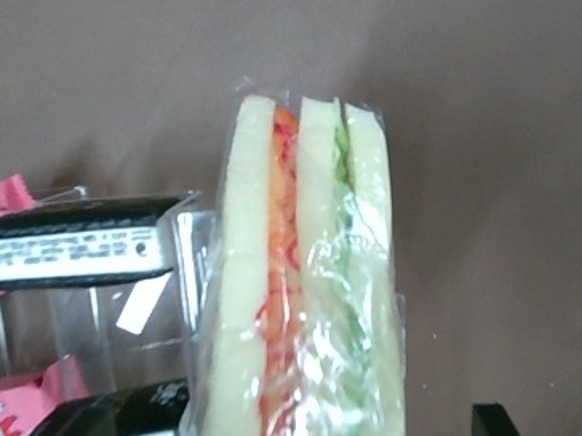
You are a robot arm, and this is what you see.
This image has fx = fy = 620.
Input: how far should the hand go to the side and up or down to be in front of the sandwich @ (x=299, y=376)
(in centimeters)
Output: right by 0.0 cm; up by 1.0 cm
